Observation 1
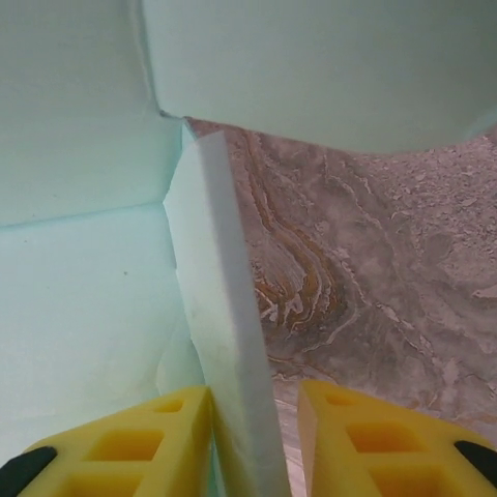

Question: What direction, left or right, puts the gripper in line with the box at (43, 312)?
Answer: left

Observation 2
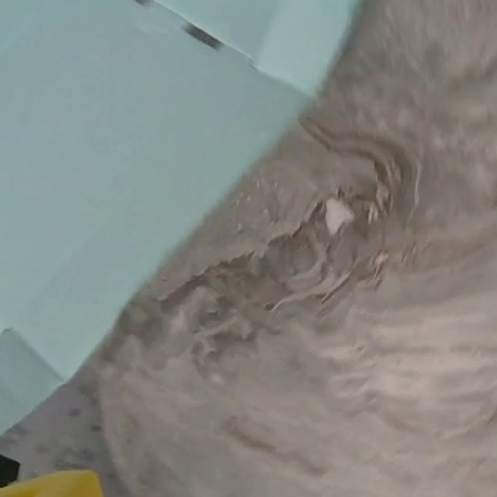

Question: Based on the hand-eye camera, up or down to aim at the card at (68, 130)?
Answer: up

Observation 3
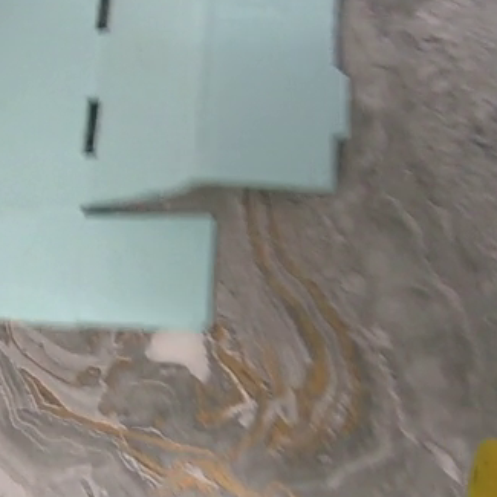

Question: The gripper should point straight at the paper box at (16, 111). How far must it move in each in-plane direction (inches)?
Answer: 2.3 left, 0.9 up

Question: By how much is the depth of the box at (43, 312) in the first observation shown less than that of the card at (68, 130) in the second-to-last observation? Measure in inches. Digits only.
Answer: 5.5

